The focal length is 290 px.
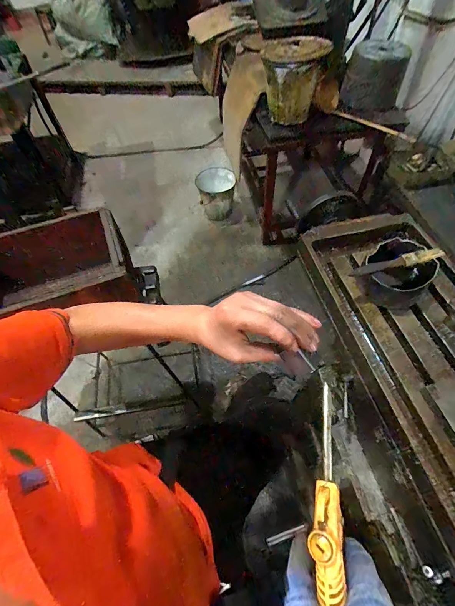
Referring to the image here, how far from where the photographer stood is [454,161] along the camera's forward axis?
134.8 centimetres

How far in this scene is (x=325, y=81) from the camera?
48.34 inches

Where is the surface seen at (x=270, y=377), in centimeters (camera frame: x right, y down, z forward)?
(15.9, 27.6, 109.1)

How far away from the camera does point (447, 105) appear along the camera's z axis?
161.2cm

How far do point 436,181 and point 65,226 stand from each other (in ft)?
4.974

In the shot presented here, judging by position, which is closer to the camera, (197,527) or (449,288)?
(197,527)

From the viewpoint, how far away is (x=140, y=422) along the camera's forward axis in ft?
3.276

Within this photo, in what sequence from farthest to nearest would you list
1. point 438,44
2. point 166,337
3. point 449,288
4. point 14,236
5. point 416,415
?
point 438,44
point 14,236
point 449,288
point 416,415
point 166,337

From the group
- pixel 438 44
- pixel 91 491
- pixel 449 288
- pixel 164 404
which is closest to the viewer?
pixel 91 491

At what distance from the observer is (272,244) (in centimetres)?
175.0

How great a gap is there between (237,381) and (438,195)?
1187 mm

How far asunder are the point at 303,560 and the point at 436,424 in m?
0.275

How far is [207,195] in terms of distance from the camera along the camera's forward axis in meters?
1.821

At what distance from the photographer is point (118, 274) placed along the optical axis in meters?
0.823

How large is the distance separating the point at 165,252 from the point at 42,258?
46.06 inches

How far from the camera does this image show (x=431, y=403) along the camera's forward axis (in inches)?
15.88

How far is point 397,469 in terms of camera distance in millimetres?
432

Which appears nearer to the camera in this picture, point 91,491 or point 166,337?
point 91,491

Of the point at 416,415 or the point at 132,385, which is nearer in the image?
the point at 416,415

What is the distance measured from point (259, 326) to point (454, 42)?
7.085 ft

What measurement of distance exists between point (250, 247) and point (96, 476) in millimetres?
1648

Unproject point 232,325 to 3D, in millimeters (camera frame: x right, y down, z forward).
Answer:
(5, 21, 279)

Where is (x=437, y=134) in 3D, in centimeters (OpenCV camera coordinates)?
(120.4, -97.0, 168.8)
